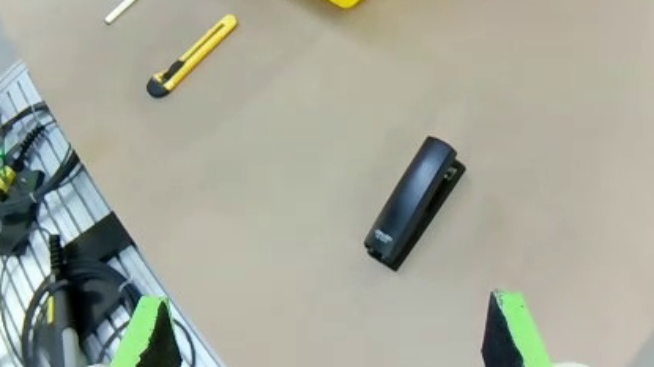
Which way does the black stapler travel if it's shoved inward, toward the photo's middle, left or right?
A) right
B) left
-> B
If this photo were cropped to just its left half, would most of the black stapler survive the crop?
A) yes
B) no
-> B
